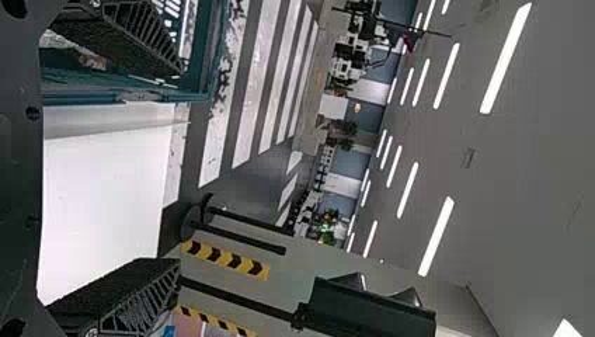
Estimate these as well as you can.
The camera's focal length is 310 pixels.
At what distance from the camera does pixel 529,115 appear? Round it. 2.8 m.
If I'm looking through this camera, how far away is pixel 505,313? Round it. 2.4 m.
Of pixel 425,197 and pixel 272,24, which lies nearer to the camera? Pixel 272,24.
